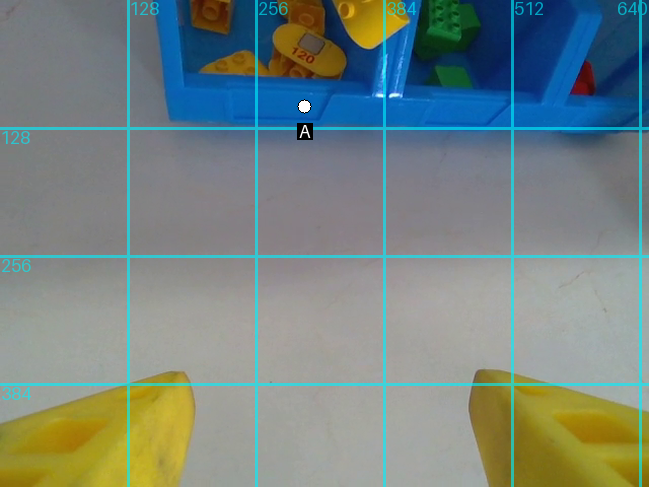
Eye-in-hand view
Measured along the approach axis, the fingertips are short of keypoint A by 8.9in.
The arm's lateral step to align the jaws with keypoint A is 0.7in to the left.
